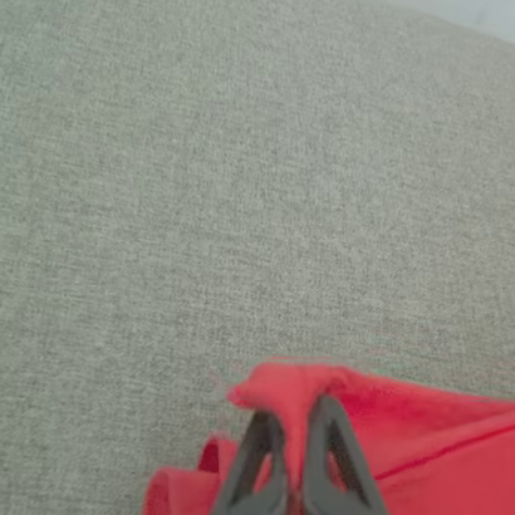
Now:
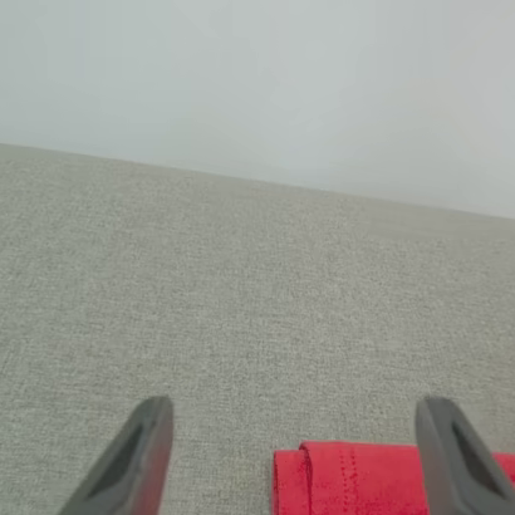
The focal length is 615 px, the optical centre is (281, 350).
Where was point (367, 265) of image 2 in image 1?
[390, 145]
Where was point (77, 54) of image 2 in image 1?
out of view
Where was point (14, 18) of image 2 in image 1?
out of view
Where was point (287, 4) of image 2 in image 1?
out of view
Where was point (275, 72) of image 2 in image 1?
out of view
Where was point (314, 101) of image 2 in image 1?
out of view
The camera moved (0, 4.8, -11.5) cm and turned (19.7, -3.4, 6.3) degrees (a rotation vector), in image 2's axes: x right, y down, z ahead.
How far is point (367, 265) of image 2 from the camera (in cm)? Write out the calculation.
In image 1: (390, 145)
Lens distortion: small
Corrected for the turn = (390, 145) rotated by (-19.7, 3.4, -6.3) degrees = (410, 350)
Shift in y = 350 - 265 = 85 px
Pixels from centre = 350 - 350 = 0 px
Depth = (focal length * move down - pixels from centre * move ahead) / shift = (615 * 4.8 - 0 * (-11.5)) / 85 = (2952 - 0) / 85 = 2952 / 85 = 34.7 cm
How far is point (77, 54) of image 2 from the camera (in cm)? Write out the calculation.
In image 1: out of view, so can't triangulate
Estimated depth: about 51.5 cm
